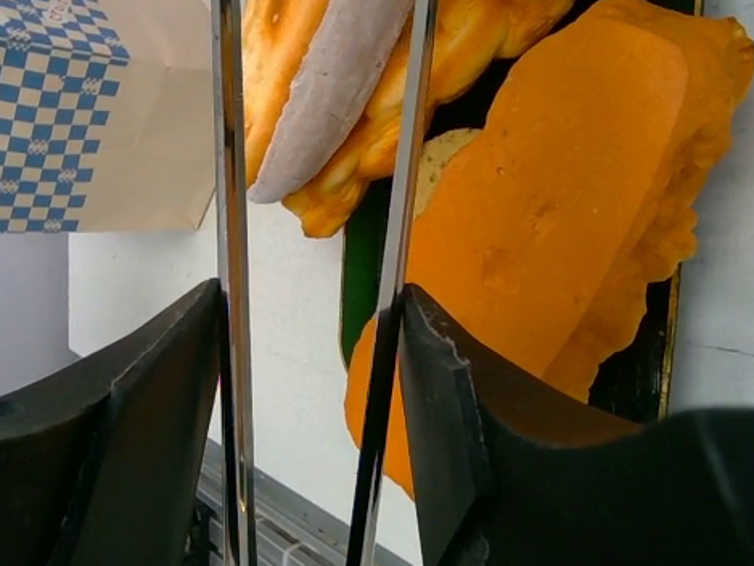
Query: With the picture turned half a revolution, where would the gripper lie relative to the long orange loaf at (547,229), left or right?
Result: Right.
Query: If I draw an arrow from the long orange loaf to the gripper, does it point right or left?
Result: Left.
